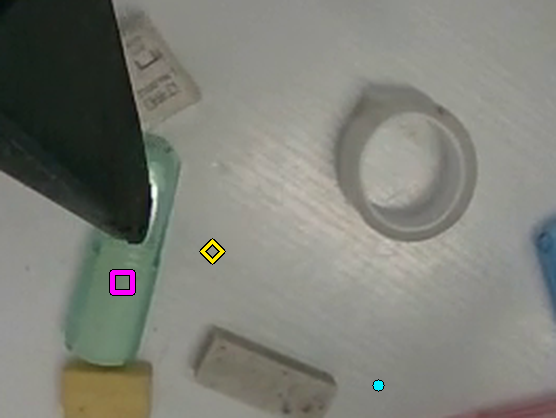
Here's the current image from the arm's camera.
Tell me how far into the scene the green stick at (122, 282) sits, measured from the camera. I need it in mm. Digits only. 306
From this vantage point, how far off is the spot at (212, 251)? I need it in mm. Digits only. 318
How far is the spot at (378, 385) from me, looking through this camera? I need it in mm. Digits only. 335
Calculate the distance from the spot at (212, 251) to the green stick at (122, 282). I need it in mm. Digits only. 36
